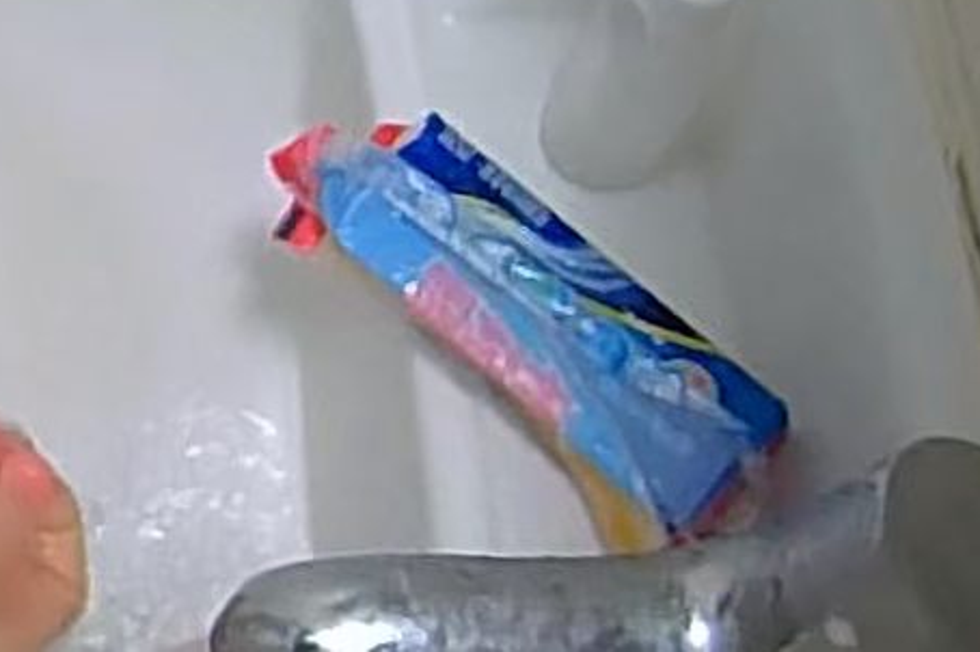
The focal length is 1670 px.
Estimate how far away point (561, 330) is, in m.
0.41
